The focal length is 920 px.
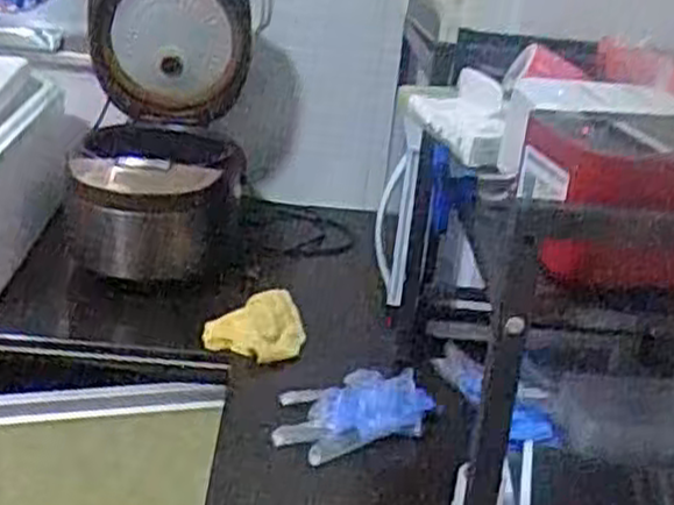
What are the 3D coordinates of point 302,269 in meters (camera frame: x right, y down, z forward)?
(-0.054, 0.026, 1.428)

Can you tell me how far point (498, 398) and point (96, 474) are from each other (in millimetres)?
569

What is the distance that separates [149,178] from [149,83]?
449 mm

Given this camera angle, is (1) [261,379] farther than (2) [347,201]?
No

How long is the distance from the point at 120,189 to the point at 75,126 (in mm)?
462

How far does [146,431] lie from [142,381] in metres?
0.079

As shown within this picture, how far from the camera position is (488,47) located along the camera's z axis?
105.4 cm

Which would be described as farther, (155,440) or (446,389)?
(155,440)

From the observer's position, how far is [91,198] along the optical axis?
1303 mm

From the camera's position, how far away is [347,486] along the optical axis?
0.975 m

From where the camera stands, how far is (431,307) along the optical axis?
122.7cm

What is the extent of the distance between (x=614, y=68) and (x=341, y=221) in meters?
0.740

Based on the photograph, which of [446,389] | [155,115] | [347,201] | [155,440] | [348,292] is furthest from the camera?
[347,201]

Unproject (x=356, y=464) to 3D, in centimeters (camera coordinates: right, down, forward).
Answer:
(2.2, 23.2, 100.5)

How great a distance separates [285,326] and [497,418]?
31.5cm

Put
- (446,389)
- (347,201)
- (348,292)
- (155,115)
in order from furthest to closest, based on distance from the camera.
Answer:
(347,201), (155,115), (348,292), (446,389)

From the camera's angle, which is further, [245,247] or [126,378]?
[245,247]

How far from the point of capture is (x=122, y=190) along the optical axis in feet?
4.144

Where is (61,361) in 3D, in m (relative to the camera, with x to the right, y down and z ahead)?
(-0.361, 0.142, 1.190)

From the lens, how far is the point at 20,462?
1255 millimetres

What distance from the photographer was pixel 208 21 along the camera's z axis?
1.464 metres

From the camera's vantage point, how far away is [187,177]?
48.90 inches

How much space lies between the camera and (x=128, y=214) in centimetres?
128.9
